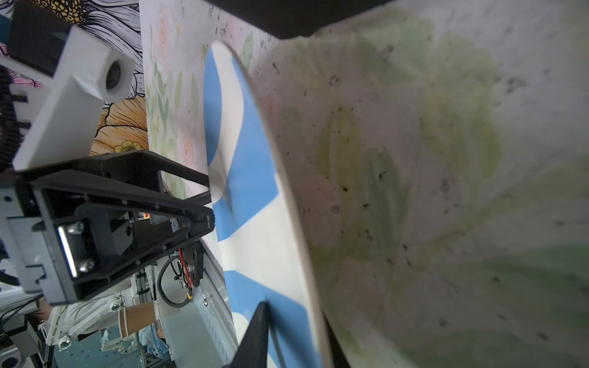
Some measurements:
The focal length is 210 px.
The spot at pixel [151, 132] sits 0.458 meters from the camera.
The image puts the spot at pixel [160, 105] at a depth of 0.366 meters.
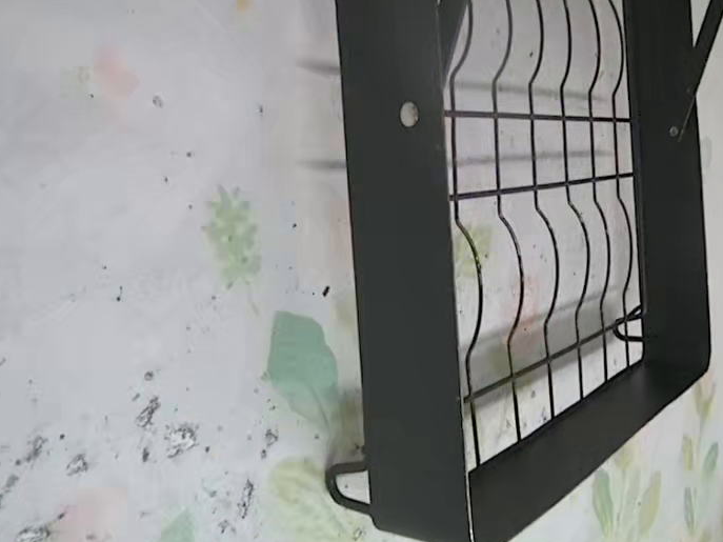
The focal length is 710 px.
The spot at pixel [203, 382] sits 0.272 meters from the camera.
The image puts the spot at pixel [40, 341] at a depth of 0.235 meters.
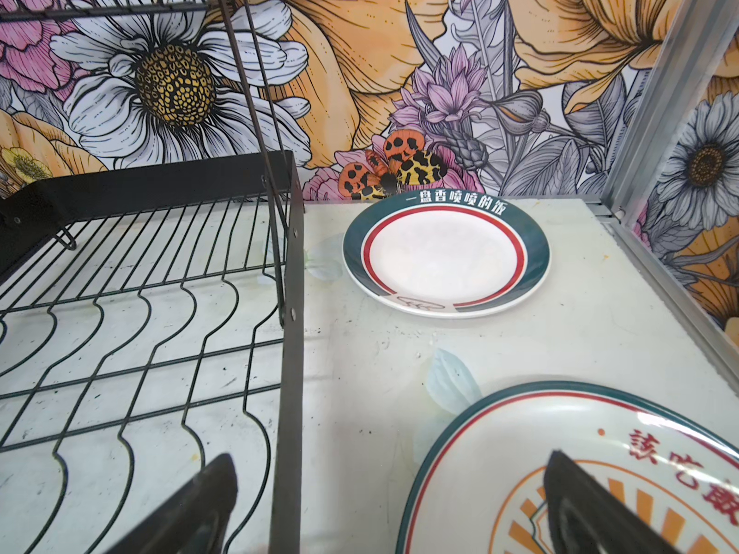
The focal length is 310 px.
The spot at pixel [251, 519] sits 0.169 meters from the camera.
The image puts the spot at pixel [137, 397] at a depth of 0.228 meters.
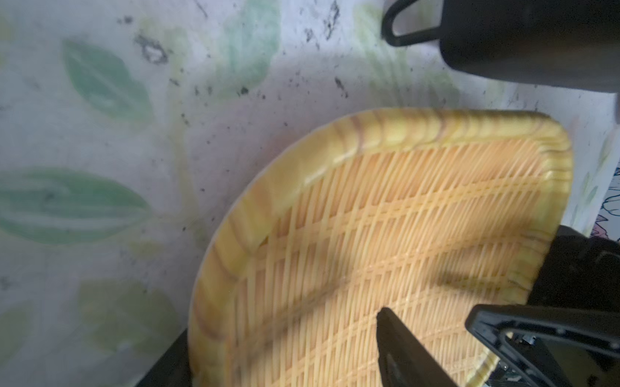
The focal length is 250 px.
The spot at pixel [79, 315] sits 0.072 meters from the camera.
The image puts the spot at pixel [359, 223] at a depth of 0.107 meters.
